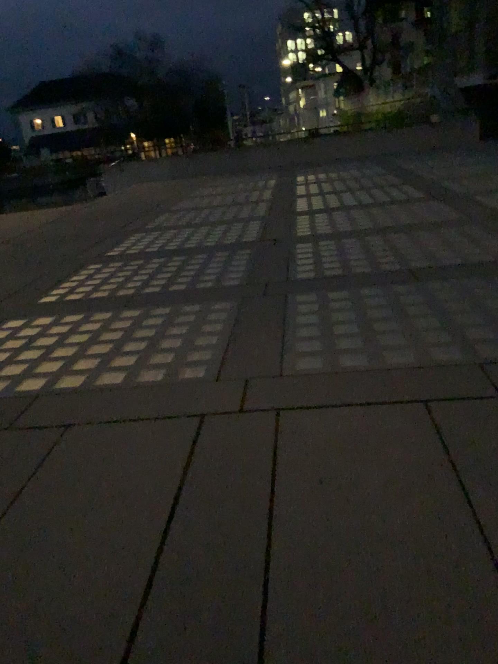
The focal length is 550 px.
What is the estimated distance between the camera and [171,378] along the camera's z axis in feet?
11.3

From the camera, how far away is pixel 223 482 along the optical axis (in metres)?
2.35

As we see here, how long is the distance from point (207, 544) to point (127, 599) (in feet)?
1.09

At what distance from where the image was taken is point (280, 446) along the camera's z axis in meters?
2.56

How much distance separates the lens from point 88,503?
2.33 meters

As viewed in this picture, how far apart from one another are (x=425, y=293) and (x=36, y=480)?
3113 millimetres

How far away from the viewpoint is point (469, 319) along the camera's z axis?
147 inches

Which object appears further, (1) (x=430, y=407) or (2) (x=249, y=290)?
(2) (x=249, y=290)

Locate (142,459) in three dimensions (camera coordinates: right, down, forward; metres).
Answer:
(-0.50, 0.63, 2.61)

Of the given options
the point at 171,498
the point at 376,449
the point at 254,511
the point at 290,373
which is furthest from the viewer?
the point at 290,373

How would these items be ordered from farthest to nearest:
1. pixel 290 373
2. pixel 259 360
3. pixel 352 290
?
pixel 352 290 > pixel 259 360 > pixel 290 373

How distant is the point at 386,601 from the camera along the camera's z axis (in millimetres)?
1681

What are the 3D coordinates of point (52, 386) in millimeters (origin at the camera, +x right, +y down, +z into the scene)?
(-1257, 396, 3545)

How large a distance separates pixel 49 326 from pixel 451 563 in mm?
3777

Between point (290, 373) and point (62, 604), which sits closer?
point (62, 604)

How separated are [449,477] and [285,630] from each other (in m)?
0.93

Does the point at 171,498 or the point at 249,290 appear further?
the point at 249,290

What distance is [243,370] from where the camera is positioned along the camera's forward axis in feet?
11.2

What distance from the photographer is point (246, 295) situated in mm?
4766

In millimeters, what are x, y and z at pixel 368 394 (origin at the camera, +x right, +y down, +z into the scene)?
(636, 367, 2916)

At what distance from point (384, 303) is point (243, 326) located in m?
1.09

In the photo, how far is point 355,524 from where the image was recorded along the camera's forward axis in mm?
2014

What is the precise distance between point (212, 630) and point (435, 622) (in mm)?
654
